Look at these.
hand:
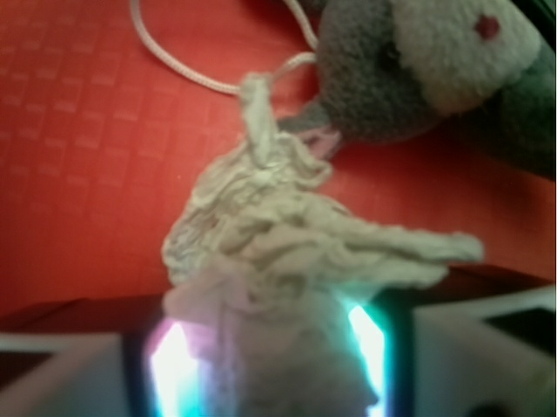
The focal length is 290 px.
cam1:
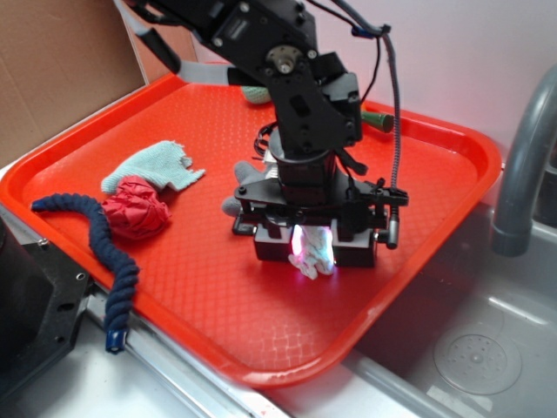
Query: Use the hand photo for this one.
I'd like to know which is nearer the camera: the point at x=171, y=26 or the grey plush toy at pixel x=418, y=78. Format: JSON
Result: {"estimate": "grey plush toy at pixel x=418, y=78"}
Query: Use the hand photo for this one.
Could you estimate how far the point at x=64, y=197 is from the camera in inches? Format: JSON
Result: {"estimate_in": 2.6}
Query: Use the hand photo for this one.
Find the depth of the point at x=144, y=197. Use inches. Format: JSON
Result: {"estimate_in": 2.6}
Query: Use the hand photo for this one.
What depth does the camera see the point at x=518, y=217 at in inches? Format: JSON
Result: {"estimate_in": 2.7}
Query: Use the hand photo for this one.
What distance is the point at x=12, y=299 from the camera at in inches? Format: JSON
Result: {"estimate_in": 2.5}
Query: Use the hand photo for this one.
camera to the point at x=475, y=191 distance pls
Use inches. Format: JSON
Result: {"estimate_in": 2.7}
